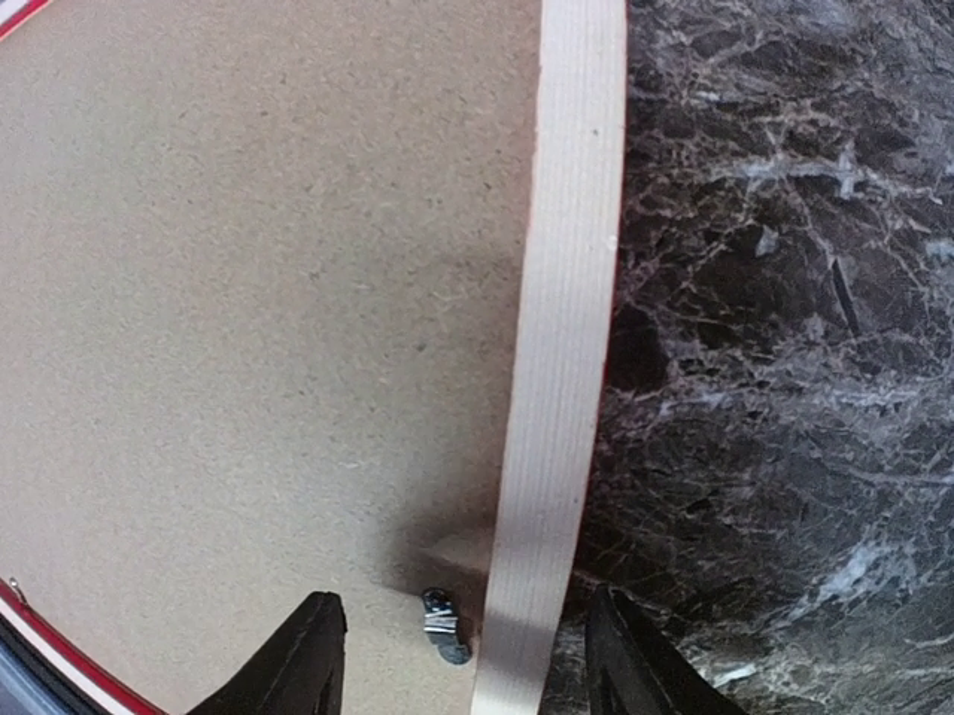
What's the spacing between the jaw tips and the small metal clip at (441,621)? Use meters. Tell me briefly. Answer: The distance separating the small metal clip at (441,621) from the fingertips is 0.017 m.
